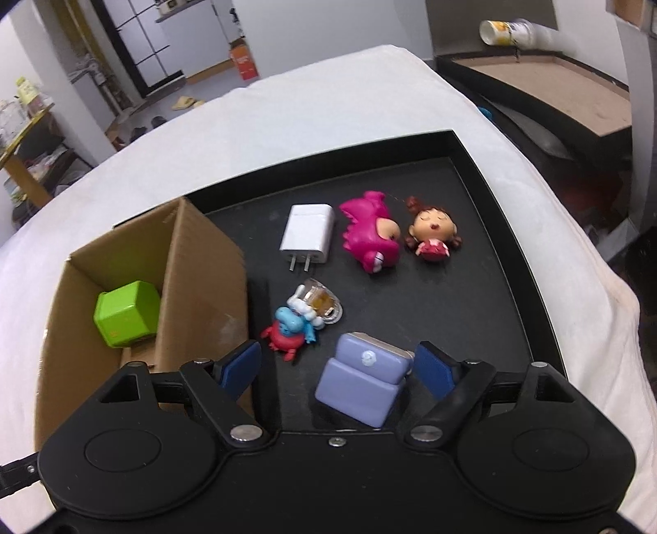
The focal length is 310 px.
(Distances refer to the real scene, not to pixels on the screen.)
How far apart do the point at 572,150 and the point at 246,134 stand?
47.1 cm

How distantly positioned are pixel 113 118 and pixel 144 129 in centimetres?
104.4

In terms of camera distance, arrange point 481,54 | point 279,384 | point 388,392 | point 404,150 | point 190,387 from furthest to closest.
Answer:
point 481,54, point 404,150, point 279,384, point 388,392, point 190,387

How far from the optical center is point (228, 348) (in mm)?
179

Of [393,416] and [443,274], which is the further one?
[443,274]

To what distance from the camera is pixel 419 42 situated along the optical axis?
4.091 ft

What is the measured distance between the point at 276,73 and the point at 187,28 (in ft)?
4.652

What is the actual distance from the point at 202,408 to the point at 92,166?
6.845ft

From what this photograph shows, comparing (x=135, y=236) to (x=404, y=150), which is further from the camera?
(x=404, y=150)

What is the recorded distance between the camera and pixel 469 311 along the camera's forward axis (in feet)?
0.691

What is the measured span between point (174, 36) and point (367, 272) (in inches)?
113.60

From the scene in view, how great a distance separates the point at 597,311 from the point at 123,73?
3.773 metres

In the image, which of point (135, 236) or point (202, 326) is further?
point (135, 236)

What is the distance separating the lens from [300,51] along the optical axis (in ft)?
4.129

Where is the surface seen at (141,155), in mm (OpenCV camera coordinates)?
(-411, -244, 512)

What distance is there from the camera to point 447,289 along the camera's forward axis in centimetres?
22.3

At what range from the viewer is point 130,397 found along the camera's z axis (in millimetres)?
72

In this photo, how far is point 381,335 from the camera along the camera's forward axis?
0.216 m

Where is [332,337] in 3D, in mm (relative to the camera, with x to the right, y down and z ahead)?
(-4, 48, 223)

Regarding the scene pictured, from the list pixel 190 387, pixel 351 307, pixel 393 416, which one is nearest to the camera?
pixel 190 387

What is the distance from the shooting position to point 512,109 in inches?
14.07

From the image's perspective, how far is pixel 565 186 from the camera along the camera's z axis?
396 mm

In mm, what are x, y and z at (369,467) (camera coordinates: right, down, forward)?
(6, 35, 47)
